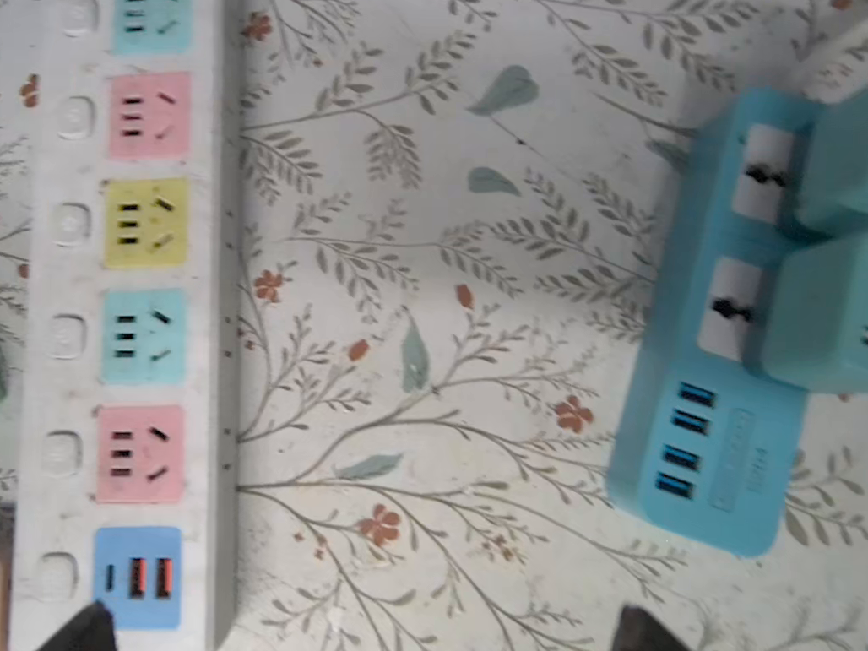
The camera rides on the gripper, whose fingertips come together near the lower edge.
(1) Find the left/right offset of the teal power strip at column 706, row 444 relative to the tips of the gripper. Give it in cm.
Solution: 12.4 centimetres right
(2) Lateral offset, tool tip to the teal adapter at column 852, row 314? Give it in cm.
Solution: 14.0 centimetres right
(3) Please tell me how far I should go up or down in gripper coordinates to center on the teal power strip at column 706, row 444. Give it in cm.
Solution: 4.3 centimetres down
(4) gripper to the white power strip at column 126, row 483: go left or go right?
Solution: Left
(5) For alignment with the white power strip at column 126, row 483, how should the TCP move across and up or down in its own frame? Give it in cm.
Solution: 8.7 centimetres left and 6.3 centimetres down
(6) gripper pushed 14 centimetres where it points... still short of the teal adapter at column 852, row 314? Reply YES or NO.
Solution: NO
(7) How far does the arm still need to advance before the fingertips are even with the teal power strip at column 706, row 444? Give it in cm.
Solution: Approximately 9.8 centimetres
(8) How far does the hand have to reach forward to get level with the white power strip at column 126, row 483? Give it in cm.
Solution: Approximately 10.4 centimetres
